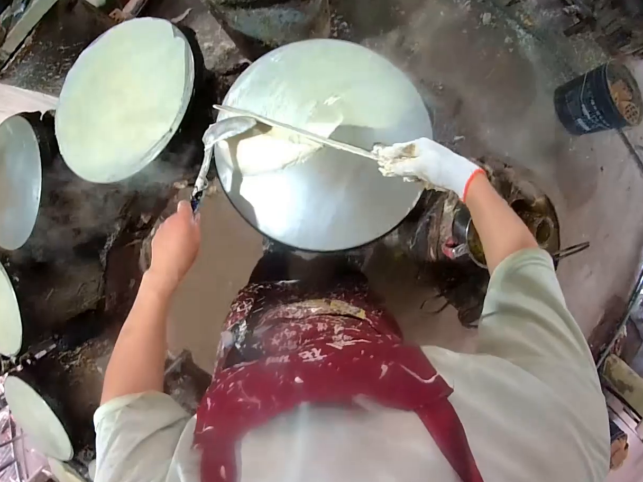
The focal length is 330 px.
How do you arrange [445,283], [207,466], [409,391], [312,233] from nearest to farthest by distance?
[207,466] < [409,391] < [312,233] < [445,283]

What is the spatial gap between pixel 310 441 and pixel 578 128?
167.6 cm

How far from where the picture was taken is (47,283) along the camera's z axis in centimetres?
79.9

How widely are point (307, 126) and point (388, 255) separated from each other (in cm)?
86.8

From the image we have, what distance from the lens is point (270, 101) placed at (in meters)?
0.540

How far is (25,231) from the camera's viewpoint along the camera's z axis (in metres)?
0.559

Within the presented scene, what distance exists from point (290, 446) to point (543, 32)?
83.01 inches

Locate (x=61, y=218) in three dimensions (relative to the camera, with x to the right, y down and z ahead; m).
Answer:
(-0.833, -0.086, 0.803)

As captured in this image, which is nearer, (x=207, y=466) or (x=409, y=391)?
(x=207, y=466)

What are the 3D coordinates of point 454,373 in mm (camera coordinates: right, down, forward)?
(128, 121, 269)

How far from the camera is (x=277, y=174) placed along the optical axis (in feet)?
1.842

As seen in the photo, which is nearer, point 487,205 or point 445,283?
point 487,205

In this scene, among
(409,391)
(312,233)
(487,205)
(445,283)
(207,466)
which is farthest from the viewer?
(445,283)

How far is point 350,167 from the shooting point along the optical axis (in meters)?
0.550

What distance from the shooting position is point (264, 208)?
57.3 centimetres

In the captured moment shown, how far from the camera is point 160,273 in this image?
398mm

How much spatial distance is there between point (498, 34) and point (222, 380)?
6.056ft

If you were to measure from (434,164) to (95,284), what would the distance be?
1261mm

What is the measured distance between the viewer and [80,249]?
36.58 inches

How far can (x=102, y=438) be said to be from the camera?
24.5 centimetres

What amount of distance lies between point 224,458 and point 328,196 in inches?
17.64

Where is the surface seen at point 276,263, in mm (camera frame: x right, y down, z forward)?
(-177, 88, 1285)

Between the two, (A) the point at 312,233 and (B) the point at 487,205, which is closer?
(B) the point at 487,205
